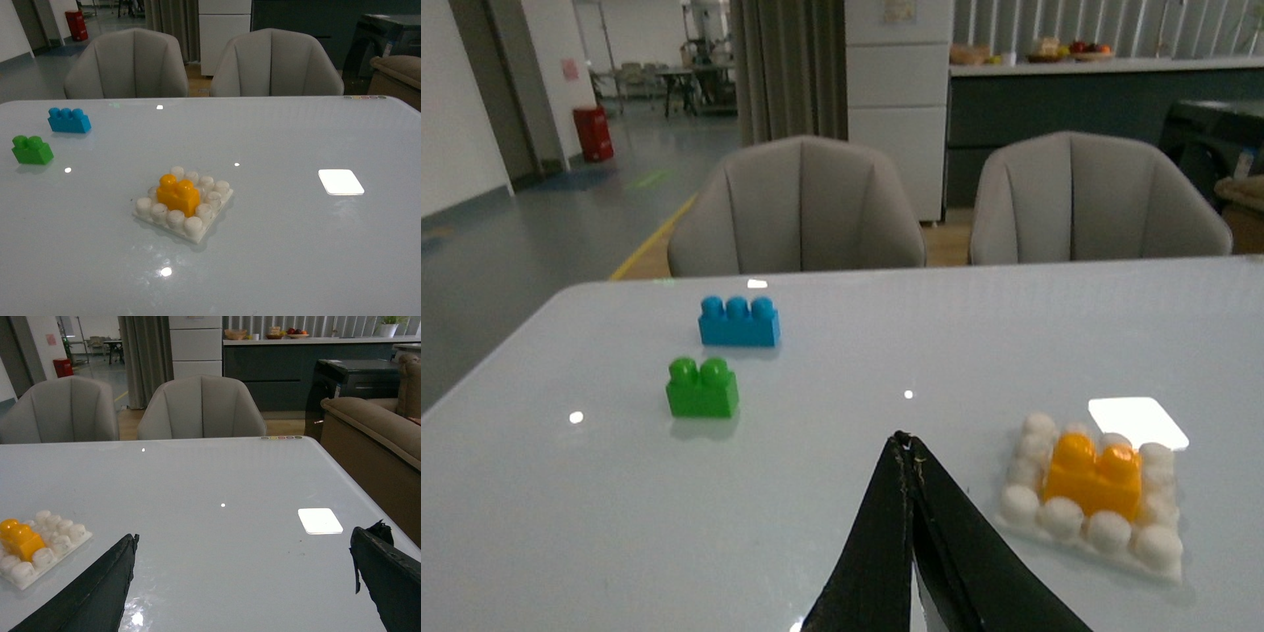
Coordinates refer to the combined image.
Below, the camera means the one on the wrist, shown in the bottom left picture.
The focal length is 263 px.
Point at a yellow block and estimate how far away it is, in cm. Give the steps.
Location: (20, 540)
Edge pixels: (7, 551), (30, 527)
Size in pixels = sqrt((30 - 7)**2 + (551 - 527)**2) = 33 px
Actual size ~ 5.2 cm
Distance from the camera = focal length * actual size / size in pixels = 263 * 5.2 / 33 = 41.4 cm
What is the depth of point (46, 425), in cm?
102.5
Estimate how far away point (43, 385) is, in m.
1.004
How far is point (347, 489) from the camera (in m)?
0.607
